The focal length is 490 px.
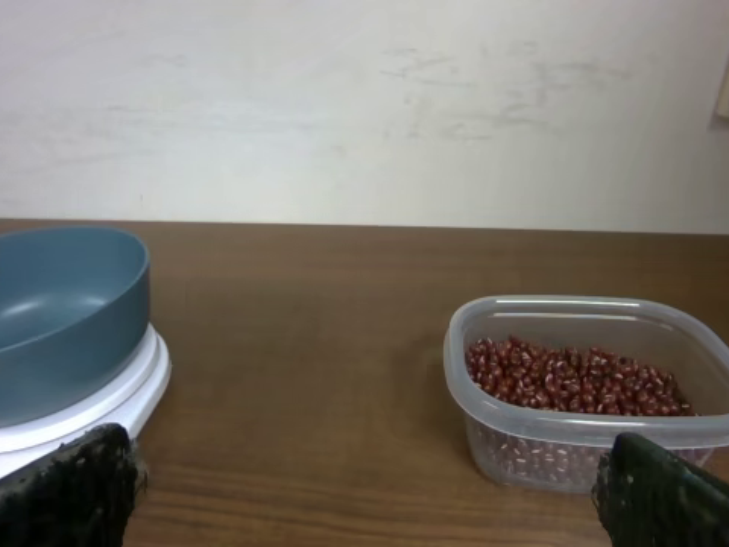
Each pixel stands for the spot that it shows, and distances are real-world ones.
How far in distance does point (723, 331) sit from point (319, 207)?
1.472ft

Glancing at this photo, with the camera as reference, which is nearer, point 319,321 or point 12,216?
point 319,321

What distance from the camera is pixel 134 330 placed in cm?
31.7

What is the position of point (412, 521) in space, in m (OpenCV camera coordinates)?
(0.027, 0.138, 0.272)

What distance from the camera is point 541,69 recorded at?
1.741 feet

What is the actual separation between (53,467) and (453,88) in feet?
1.807

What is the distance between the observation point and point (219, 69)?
0.567 meters

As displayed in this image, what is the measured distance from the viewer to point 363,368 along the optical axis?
38.8 cm

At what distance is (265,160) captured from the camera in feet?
2.010

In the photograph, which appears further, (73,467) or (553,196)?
(553,196)

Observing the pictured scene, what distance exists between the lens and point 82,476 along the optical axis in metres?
0.080

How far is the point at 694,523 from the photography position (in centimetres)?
6.9

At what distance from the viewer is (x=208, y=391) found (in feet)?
1.212

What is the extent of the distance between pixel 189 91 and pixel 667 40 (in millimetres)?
530

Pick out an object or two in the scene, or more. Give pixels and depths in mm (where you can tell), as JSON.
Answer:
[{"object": "clear plastic tub", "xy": [603, 391]}, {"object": "bowl", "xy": [15, 322], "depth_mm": 371}]

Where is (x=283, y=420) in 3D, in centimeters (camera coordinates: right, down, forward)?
(-5.6, 10.1, 34.2)

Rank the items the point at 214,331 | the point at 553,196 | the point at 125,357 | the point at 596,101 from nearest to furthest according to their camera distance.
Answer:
the point at 125,357 → the point at 214,331 → the point at 596,101 → the point at 553,196

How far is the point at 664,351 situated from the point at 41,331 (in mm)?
439
